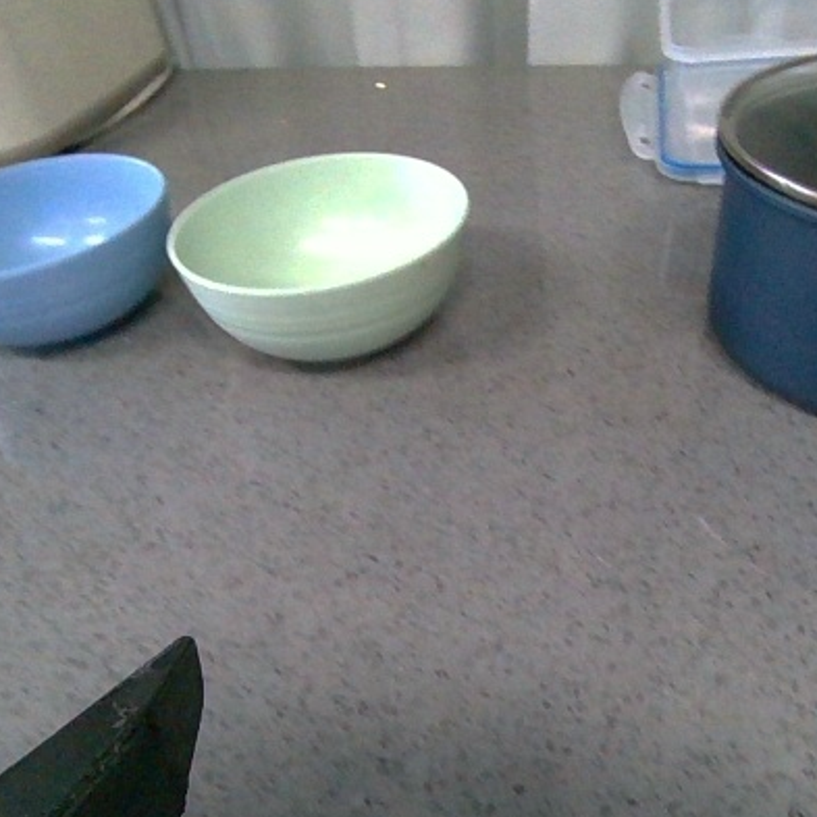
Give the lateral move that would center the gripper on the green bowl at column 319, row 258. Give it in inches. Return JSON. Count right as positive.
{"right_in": -3.1}

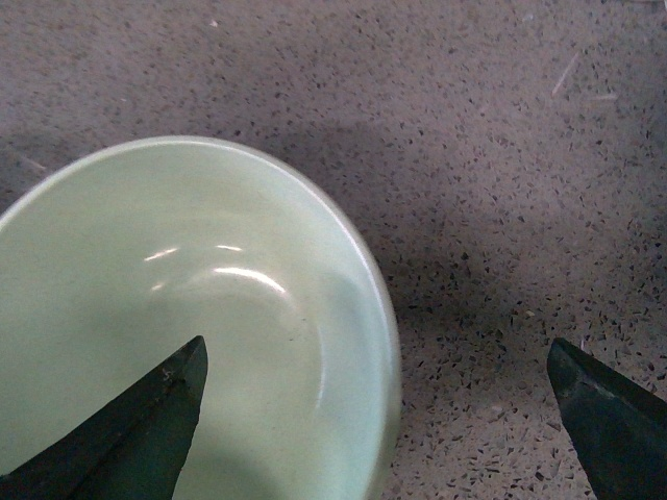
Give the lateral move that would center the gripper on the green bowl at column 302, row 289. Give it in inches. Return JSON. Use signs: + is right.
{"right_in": -0.7}

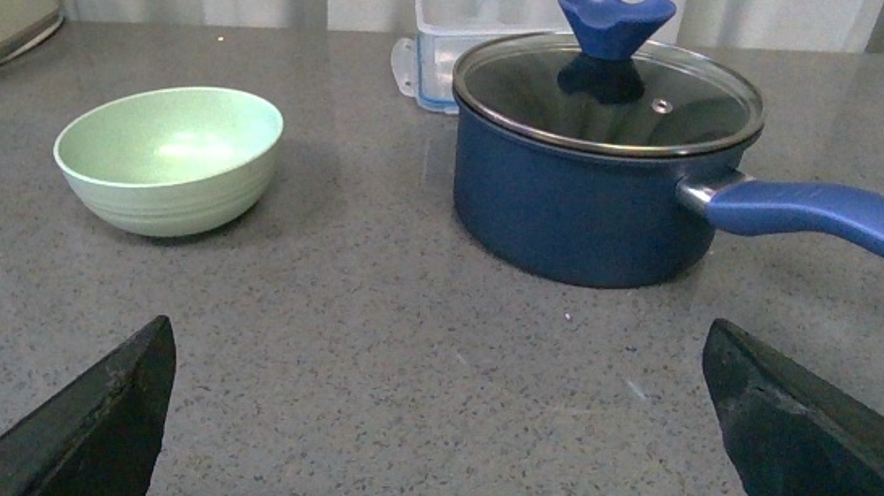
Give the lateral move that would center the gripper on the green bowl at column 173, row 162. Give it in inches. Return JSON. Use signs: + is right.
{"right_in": -5.6}

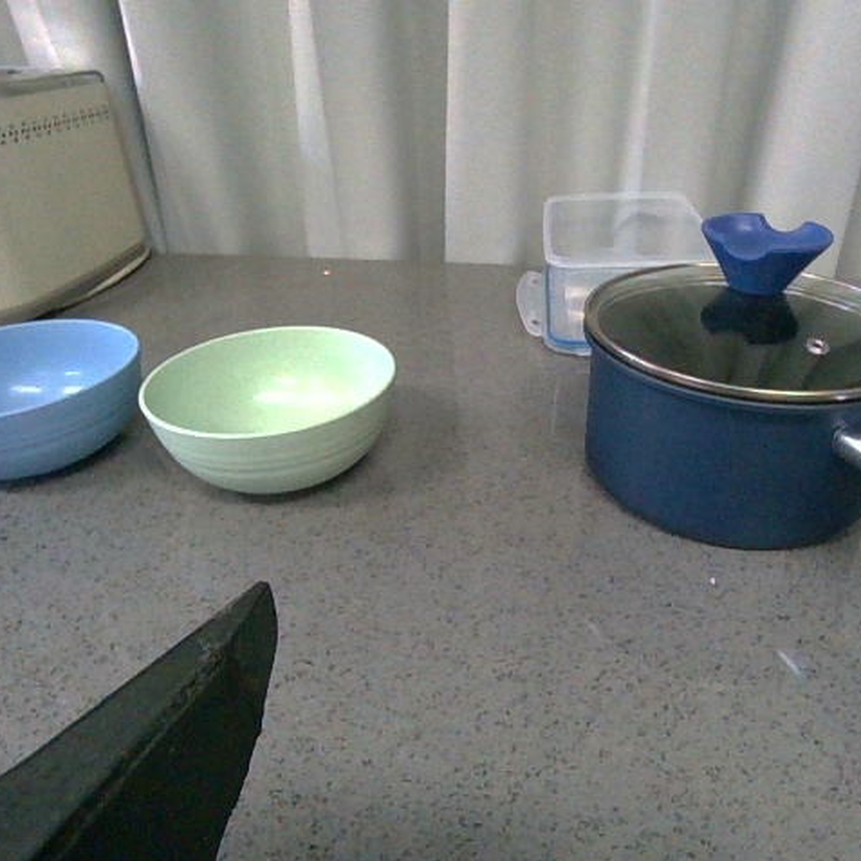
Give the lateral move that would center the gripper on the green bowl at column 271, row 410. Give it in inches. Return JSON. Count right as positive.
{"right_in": -5.7}

